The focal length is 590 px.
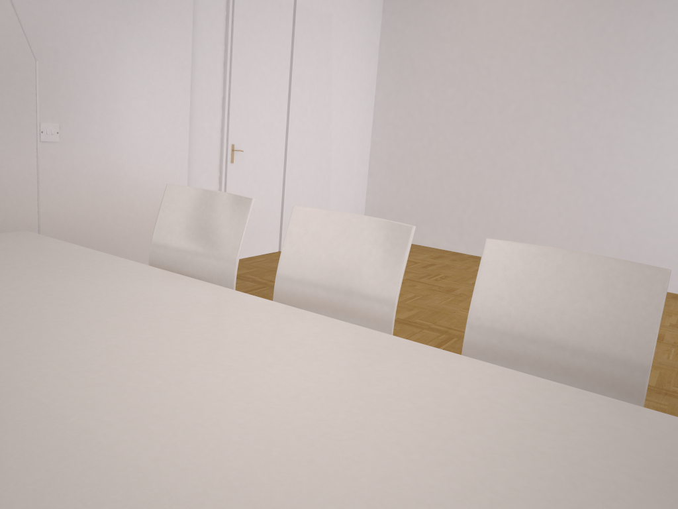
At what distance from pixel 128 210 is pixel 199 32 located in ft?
4.93

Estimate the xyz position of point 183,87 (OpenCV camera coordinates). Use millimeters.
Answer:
(-1121, -1113, 4238)

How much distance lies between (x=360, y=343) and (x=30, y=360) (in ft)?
2.21

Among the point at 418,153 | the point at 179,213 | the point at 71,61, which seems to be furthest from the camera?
the point at 418,153

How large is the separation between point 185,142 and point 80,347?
11.0 ft

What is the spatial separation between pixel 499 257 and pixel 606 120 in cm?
446

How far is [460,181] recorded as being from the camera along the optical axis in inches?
249

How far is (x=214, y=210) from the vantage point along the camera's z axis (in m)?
2.29

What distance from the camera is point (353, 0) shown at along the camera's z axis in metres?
6.10

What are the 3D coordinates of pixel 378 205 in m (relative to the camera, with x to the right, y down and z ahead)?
(0.46, -0.43, 6.91)

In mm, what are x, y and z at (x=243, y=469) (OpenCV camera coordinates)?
(-133, 317, 819)

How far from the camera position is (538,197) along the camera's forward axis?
19.3 ft

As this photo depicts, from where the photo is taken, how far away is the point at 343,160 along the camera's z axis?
646 cm

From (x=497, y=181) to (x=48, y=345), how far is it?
215 inches

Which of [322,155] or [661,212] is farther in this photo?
[322,155]

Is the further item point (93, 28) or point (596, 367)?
point (93, 28)

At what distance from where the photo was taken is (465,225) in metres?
6.34

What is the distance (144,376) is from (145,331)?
24cm

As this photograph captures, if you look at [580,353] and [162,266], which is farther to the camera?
[162,266]

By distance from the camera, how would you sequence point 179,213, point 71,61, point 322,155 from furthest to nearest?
1. point 322,155
2. point 71,61
3. point 179,213

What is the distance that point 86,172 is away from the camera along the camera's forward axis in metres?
3.71

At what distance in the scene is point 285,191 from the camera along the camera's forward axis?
564 cm

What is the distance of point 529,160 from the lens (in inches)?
232
